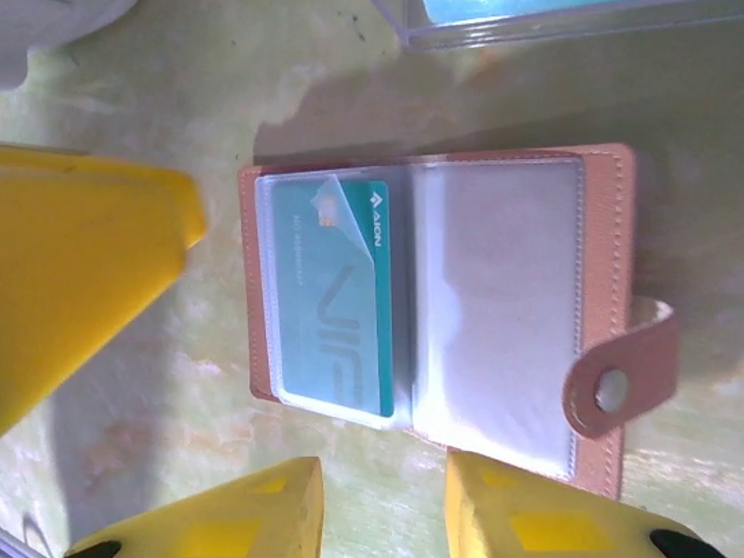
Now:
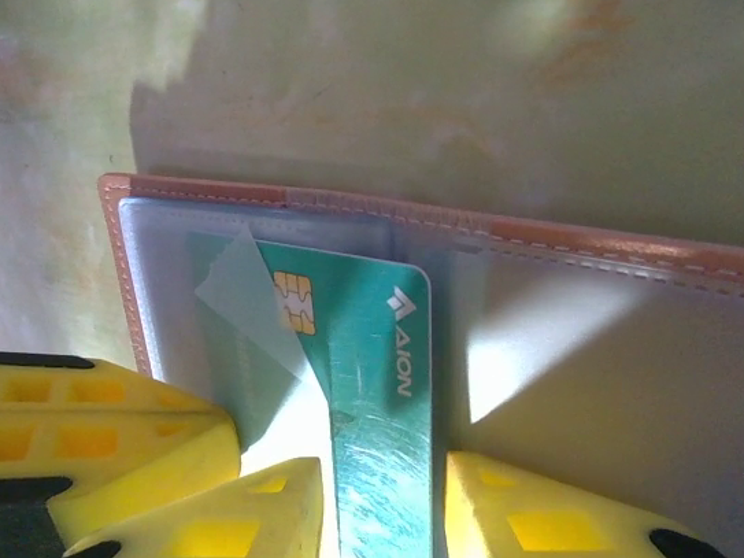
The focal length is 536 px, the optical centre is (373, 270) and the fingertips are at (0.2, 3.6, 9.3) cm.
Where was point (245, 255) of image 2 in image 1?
[335, 184]
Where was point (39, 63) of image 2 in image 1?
[193, 109]
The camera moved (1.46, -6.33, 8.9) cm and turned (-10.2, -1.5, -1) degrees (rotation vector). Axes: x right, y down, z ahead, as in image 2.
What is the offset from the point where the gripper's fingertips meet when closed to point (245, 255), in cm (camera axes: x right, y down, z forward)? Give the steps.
In image 1: (335, 184)
Lens distortion: small
Corrected for the turn = (335, 184) rotated by (10.2, 1.5, 1) degrees = (350, 82)
Parallax in y = 82 - 255 = -173 px
Pixels from centre = 82 - 270 = -188 px
Depth = (focal length * move down - pixels from centre * move ahead) / parallax = (536 * (-6.33) - (-188) * 8.9) / (-173) = (-3392.88 - (-1673.2)) / (-173) = -1719.68 / (-173) = 9.9 cm
Right of the camera = (x - centre x) * depth / focal length = (245 - 373) * 9.9 / 536 = -2.4 cm
Down from the camera = (y - centre y) * depth / focal length = (255 - 270) * 9.9 / 536 = -0.3 cm
From the fingertips = (right, down, depth) - fingertips = (-2.4, -0.3, 9.9) - (0.2, 3.6, 9.3) = (-2.6, -3.9, 0.6) cm
Between the fingers? no
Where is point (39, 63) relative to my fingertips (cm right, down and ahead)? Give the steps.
In image 1: (193, 109)
Lens distortion: small
Corrected for the turn = (193, 109) rotated by (10.2, 1.5, 1) degrees = (200, -3)
Parallax in x = 200 - 39 = 161 px
Pixels from centre = 200 - 373 = -173 px
Depth = (focal length * move right - pixels from centre * move ahead) / parallax = (536 * 1.46 - (-173) * 8.9) / 161 = (782.56 - (-1539.7)) / 161 = 2322.26 / 161 = 14.4 cm
Right of the camera ~ -9.1 cm
Down from the camera ~ -5.7 cm
From the fingertips = (right, down, depth) - fingertips = (-9.1, -5.7, 14.4) - (0.2, 3.6, 9.3) = (-9.3, -9.3, 5.1) cm
Between the fingers? no
